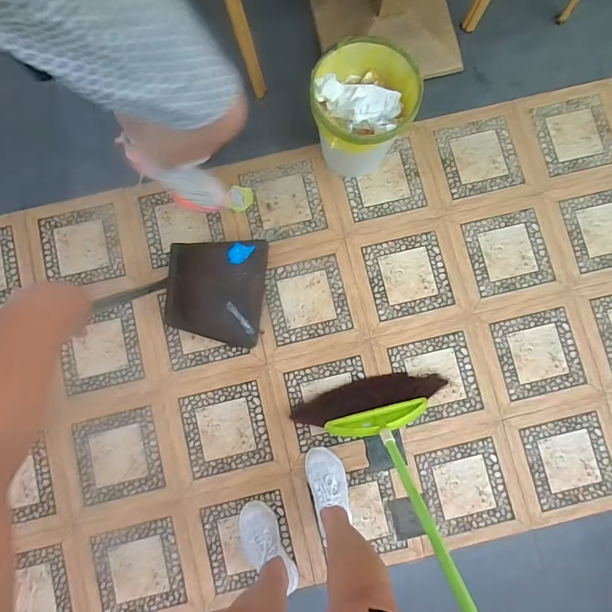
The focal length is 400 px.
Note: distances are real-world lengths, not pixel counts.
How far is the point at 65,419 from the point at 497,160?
1417 mm

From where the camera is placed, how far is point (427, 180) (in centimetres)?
115.3

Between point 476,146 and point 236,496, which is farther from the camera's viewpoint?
point 476,146

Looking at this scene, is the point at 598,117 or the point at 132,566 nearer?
the point at 132,566

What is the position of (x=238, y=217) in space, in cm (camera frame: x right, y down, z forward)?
(-19.6, -25.7, 114.9)

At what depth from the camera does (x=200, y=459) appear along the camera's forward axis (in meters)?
1.067

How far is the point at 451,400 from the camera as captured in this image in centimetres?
108.0

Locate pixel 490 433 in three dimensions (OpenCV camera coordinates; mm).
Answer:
(498, 344, 1072)

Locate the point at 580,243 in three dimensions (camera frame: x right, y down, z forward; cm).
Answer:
(78.2, -17.8, 113.1)

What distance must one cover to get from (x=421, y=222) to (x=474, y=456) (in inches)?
26.07

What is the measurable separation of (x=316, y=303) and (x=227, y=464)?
49.9cm

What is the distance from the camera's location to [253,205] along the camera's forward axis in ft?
3.786

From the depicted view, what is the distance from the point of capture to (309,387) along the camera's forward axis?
42.97 inches

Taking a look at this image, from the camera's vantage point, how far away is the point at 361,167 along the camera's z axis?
44.98 inches

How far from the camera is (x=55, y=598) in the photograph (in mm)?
1035

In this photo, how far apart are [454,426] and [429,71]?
3.292 ft

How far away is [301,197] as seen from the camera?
1.138 meters

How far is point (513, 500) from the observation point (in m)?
1.051

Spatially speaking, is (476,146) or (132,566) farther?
(476,146)

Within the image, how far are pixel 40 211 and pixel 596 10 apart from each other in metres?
1.761

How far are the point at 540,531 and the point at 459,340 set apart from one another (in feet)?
1.744
